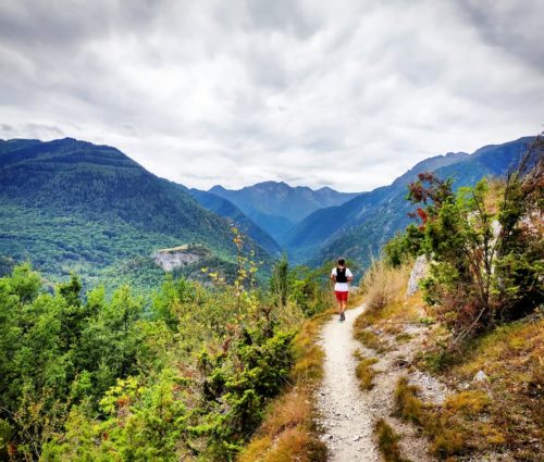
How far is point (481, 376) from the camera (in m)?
5.496
